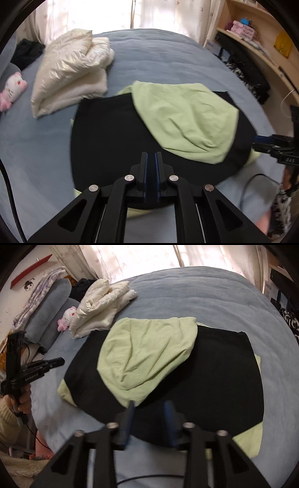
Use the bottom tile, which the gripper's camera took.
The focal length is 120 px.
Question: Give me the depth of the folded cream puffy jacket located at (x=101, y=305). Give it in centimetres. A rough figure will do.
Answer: Approximately 35 cm.

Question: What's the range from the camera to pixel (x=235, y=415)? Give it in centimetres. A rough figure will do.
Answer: Approximately 14 cm.

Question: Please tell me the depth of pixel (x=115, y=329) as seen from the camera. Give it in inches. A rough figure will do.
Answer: Approximately 12 in.

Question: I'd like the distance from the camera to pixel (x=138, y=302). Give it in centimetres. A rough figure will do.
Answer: Approximately 46 cm.

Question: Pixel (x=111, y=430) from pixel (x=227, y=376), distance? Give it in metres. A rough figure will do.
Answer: Approximately 0.21 m.

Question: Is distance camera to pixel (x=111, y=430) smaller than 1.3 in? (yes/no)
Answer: No.

